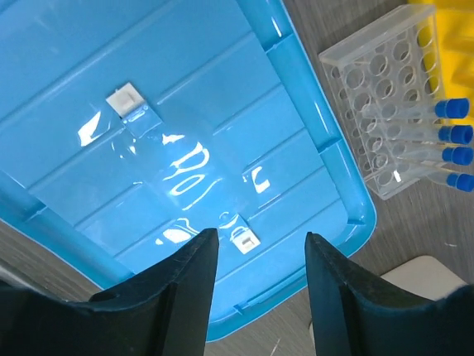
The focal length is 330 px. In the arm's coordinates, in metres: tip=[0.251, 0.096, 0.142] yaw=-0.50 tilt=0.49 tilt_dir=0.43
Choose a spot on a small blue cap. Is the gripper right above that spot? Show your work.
Small blue cap: at (457, 108)
Spot straight below the gripper: (215, 150)
Error right in the image: about 0.140 m
Error up in the image: about 0.042 m
Image right, in the arm's axes = (cos(yaw), sin(yaw)) = (cos(-0.50), sin(-0.50)) = (0.878, -0.479)
Image up, in the arm's axes = (-sin(yaw), cos(yaw)) = (0.479, 0.878)
Move = error right * image right + error up * image up = 0.140 * (0.878, -0.479) + 0.042 * (0.479, 0.878) = (0.143, -0.030) m
New position = tip + move = (0.251, 0.096) + (0.143, -0.030) = (0.394, 0.066) m
Length of the move = sqrt(0.143^2 + (-0.030)^2) = 0.146 m
Lined up (within 0.02 m)? 0.146 >= 0.02, so no
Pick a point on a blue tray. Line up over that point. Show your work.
Blue tray: at (236, 146)
Spot straight below the gripper: (215, 150)
Error right in the image: about 0.017 m
Error up in the image: about 0.002 m
Image right, in the arm's axes = (cos(yaw), sin(yaw)) = (cos(-0.50), sin(-0.50)) = (0.878, -0.479)
Image up, in the arm's axes = (-sin(yaw), cos(yaw)) = (0.479, 0.878)
Move = error right * image right + error up * image up = 0.017 * (0.878, -0.479) + 0.002 * (0.479, 0.878) = (0.016, -0.006) m
New position = tip + move = (0.251, 0.096) + (0.016, -0.006) = (0.267, 0.090) m
Length of the move = sqrt(0.016^2 + (-0.006)^2) = 0.017 m
Lined up already (within 0.02 m)? 0.017 < 0.02, so yes
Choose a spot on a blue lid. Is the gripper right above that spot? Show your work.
Blue lid: at (462, 155)
Spot straight below the gripper: (215, 150)
Error right in the image: about 0.158 m
Error up in the image: about 0.009 m
Image right, in the arm's axes = (cos(yaw), sin(yaw)) = (cos(-0.50), sin(-0.50)) = (0.878, -0.479)
Image up, in the arm's axes = (-sin(yaw), cos(yaw)) = (0.479, 0.878)
Move = error right * image right + error up * image up = 0.158 * (0.878, -0.479) + 0.009 * (0.479, 0.878) = (0.143, -0.068) m
New position = tip + move = (0.251, 0.096) + (0.143, -0.068) = (0.394, 0.028) m
Length of the move = sqrt(0.143^2 + (-0.068)^2) = 0.158 m
Lined up (within 0.02 m)? 0.158 >= 0.02, so no
